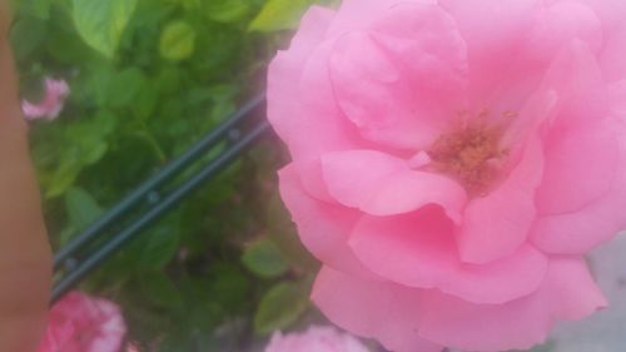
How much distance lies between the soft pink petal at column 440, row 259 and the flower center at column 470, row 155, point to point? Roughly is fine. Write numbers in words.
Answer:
four centimetres
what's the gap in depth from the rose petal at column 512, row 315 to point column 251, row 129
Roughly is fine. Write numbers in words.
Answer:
sixteen centimetres
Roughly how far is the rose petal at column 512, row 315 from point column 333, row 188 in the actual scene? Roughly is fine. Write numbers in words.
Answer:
five centimetres
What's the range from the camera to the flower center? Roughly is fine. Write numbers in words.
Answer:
forty-three centimetres
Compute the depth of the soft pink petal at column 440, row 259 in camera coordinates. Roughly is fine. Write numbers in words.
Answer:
forty-one centimetres
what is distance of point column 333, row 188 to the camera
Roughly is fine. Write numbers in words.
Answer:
forty-one centimetres
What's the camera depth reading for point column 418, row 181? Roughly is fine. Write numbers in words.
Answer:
forty-one centimetres
